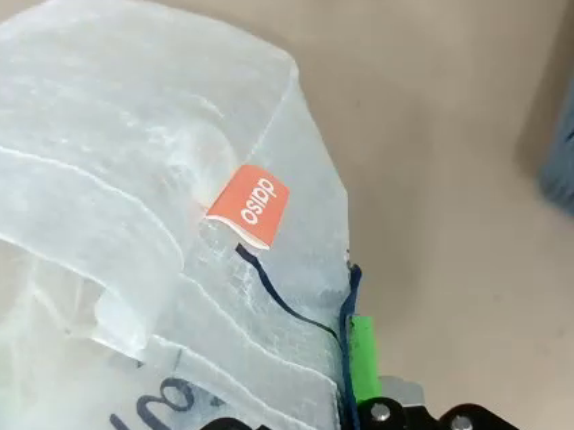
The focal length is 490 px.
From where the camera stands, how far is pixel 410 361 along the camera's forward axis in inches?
16.16

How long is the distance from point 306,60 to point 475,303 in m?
0.241

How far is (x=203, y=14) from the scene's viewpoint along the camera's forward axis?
13.14 inches

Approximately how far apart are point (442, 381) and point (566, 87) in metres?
0.279

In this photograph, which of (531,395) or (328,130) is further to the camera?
(531,395)

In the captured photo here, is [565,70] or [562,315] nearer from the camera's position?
[565,70]

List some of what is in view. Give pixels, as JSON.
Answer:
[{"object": "orange tag", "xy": [248, 207]}]

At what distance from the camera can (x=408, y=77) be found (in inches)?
13.36

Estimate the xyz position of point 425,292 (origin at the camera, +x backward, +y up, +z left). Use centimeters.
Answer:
(-38.9, -6.3, -11.4)

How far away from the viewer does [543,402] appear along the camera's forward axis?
423 mm

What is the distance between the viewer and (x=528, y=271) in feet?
1.243

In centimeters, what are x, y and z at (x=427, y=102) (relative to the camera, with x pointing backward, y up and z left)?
(-34.3, 8.3, -10.2)

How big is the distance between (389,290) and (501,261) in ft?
0.320

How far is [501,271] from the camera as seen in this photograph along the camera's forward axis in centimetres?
38.0

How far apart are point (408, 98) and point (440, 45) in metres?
0.047

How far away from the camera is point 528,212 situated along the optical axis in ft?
1.193

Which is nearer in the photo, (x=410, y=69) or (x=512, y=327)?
(x=410, y=69)

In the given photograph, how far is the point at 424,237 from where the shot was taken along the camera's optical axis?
1.230 ft
